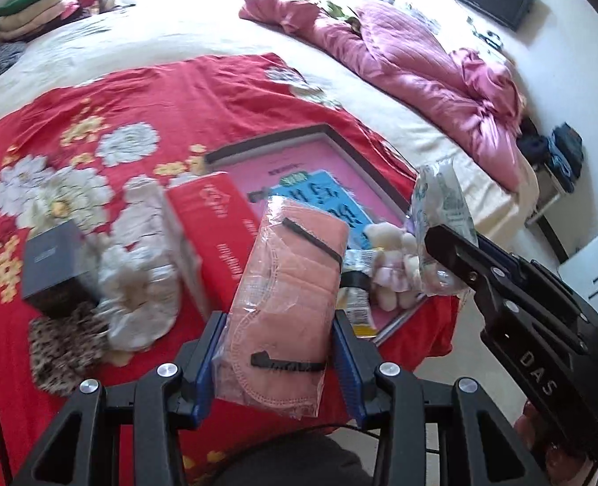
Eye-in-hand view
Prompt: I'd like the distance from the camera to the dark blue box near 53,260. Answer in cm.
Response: roughly 17.7 cm

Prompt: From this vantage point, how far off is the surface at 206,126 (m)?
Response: roughly 0.401 m

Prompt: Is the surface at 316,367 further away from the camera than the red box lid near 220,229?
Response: no

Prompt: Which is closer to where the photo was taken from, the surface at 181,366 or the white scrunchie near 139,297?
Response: the surface at 181,366

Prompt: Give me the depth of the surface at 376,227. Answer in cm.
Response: roughly 32.0 cm

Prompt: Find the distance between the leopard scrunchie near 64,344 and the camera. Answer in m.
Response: roughly 0.174 m

